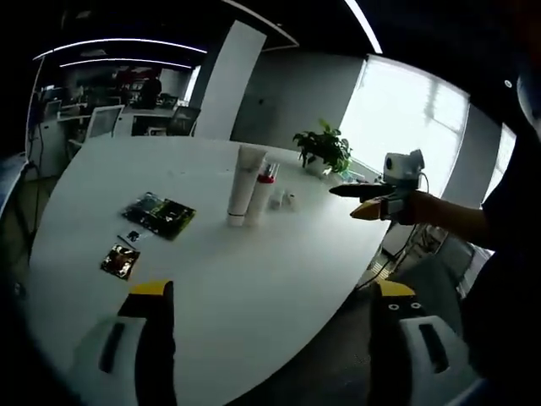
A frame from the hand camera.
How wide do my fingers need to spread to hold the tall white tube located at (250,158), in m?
0.044 meters
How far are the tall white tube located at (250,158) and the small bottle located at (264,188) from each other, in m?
0.077 meters
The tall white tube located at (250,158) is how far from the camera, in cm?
34.1 centimeters
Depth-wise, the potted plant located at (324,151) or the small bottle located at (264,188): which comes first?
The small bottle
